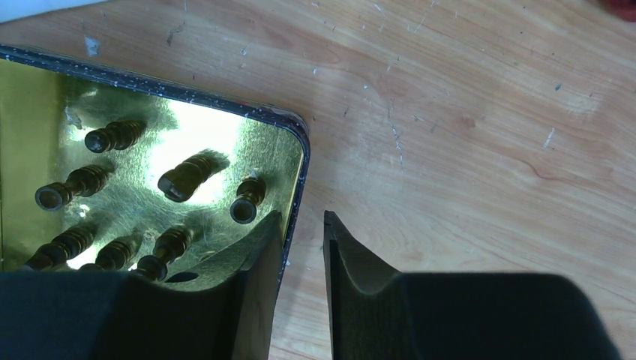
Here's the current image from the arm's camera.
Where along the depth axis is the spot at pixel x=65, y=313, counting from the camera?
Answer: 31 millimetres
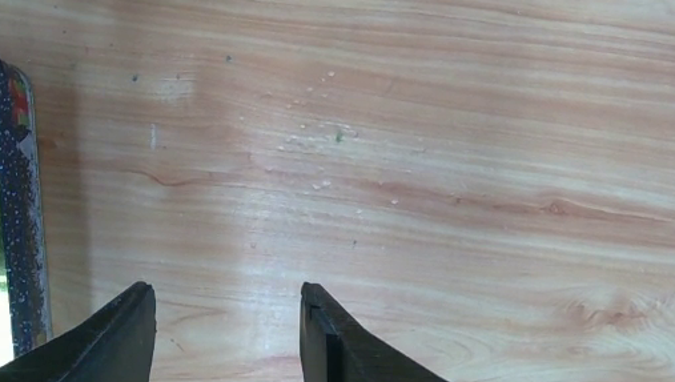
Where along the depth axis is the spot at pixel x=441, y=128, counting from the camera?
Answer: 306 millimetres
